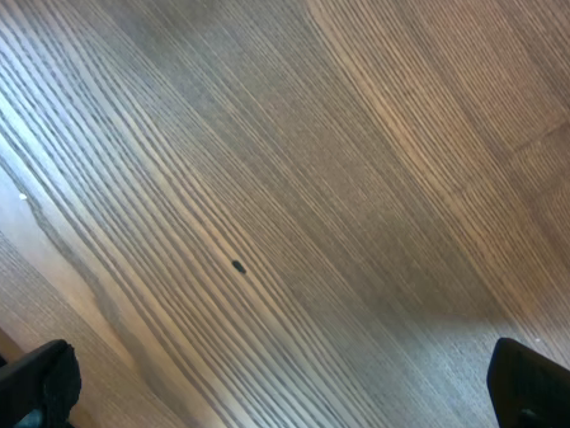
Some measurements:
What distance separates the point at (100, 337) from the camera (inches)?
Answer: It's 12.9 inches away.
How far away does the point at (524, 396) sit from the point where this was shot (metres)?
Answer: 0.083 metres or so.
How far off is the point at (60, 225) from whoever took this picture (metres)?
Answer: The point at (60, 225) sits about 0.306 metres away.
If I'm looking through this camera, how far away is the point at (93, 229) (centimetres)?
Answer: The camera is 30.6 centimetres from the point at (93, 229).
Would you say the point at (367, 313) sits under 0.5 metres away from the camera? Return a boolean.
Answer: True
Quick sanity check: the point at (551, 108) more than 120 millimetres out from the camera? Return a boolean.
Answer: True
